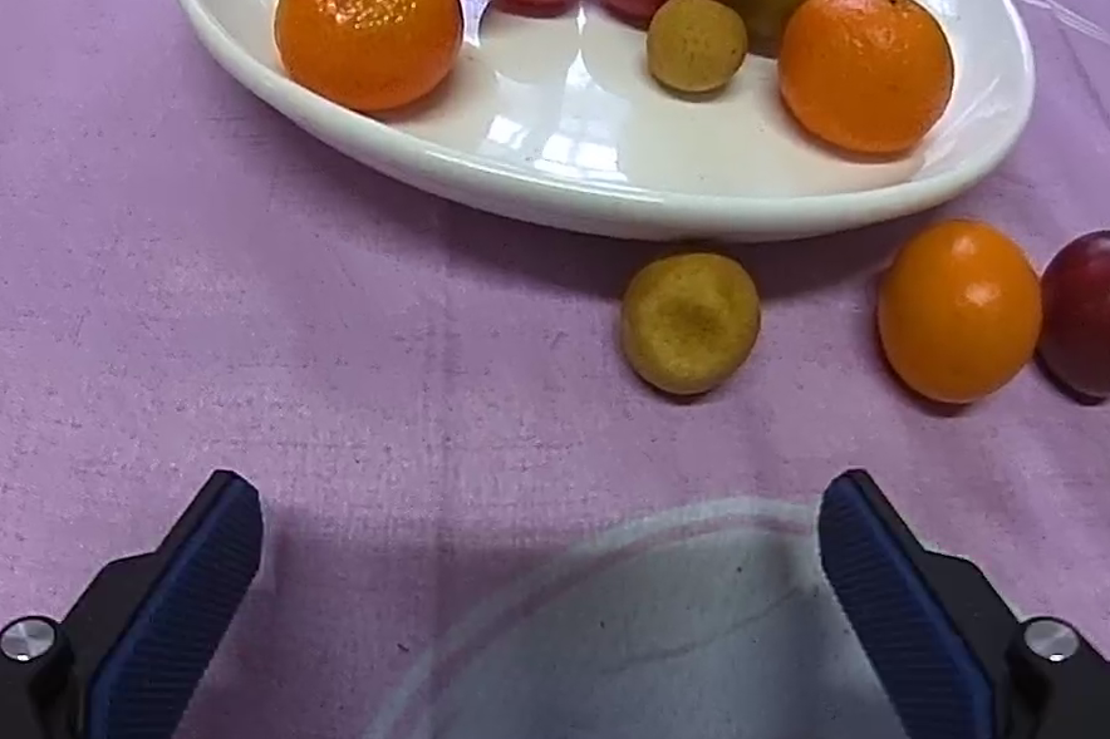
[request] Which way does the orange fruit located at [867, 64] slide in the picture if it's pulled away from the yellow-green fruit located at [692, 308], left or right?
[reply] Right
[request] One statement says the orange fruit located at [867, 64] is right of the image centre; another says it is left. Which should be accepted, the first or the second?
[reply] The first
